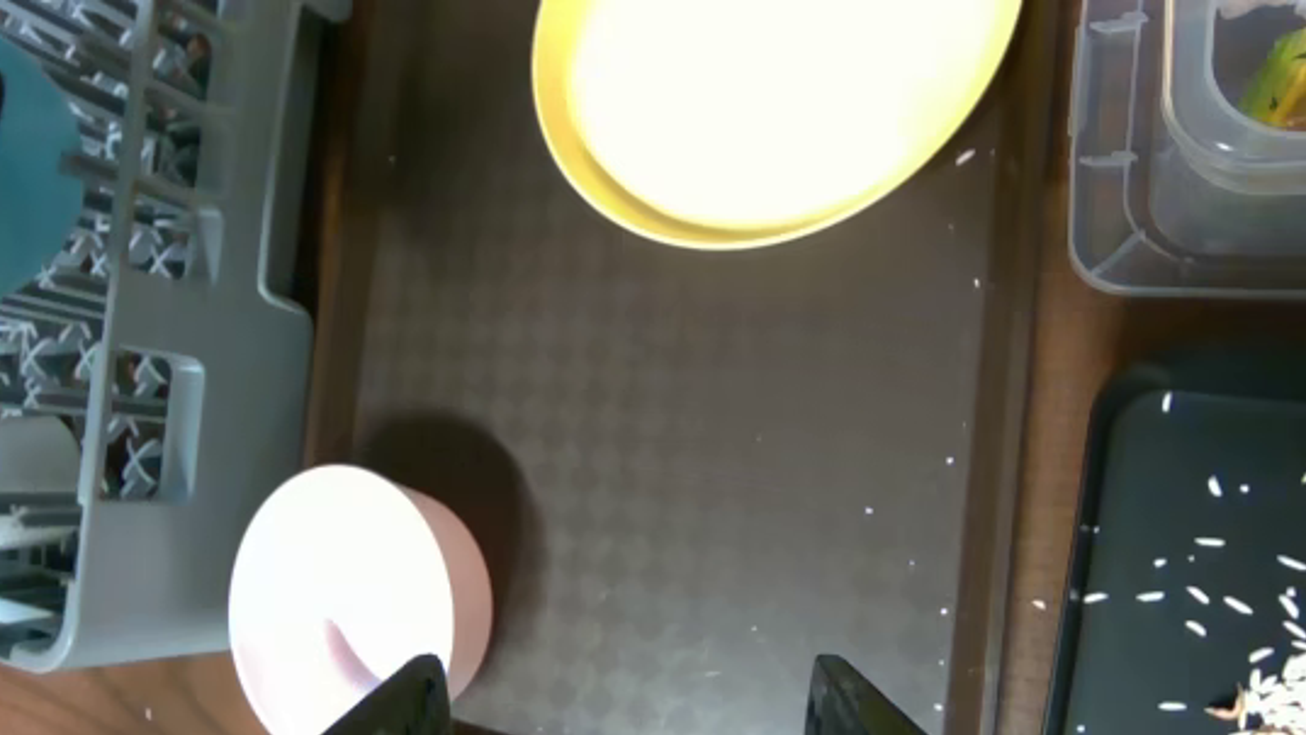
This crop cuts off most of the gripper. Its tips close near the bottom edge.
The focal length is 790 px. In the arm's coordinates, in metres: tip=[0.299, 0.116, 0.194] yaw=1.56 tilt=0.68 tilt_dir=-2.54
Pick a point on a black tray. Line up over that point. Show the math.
Black tray: at (1270, 414)
Going straight down, the gripper lands at: (862, 594)
Error right in the picture ≈ 0.118 m
Error up in the picture ≈ 0.056 m
Picture right, in the arm's axes = (cos(yaw), sin(yaw)) = (cos(1.56), sin(1.56)) = (0.011, 1.000)
Picture up, in the arm's axes = (-sin(yaw), cos(yaw)) = (-1.000, 0.011)
Move = error right · picture right + error up · picture up = 0.118 · (0.011, 1.000) + 0.056 · (-1.000, 0.011) = (-0.055, 0.119) m
Goal = tip + move = (0.299, 0.116) + (-0.055, 0.119) = (0.244, 0.235) m
Distance to move = √((-0.055)² + 0.119²) = 0.131 m
Lined up before moving (within 0.02 m)? 0.131 ≥ 0.02, so no
